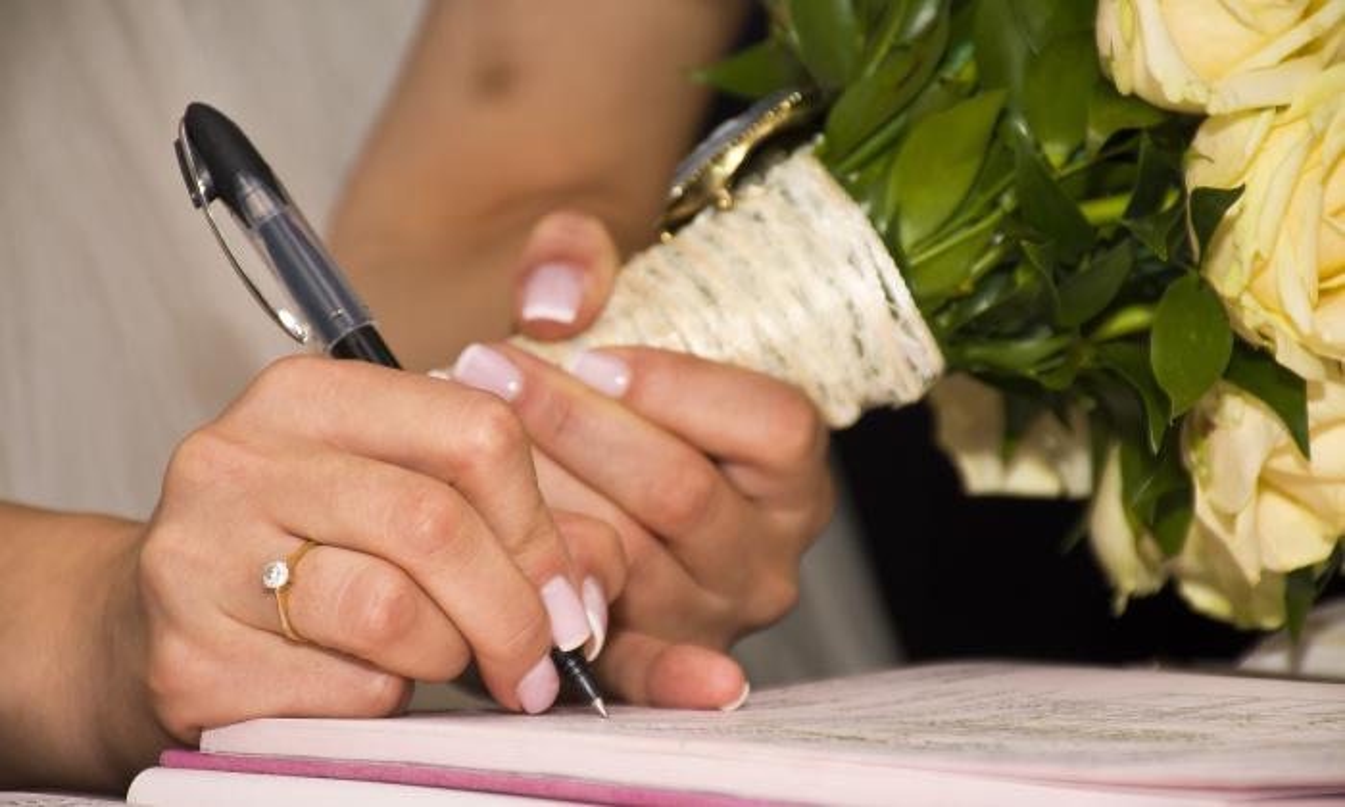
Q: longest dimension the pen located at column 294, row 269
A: approx. 0.139 meters
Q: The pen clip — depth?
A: approx. 0.481 meters
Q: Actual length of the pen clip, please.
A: approx. 0.047 meters
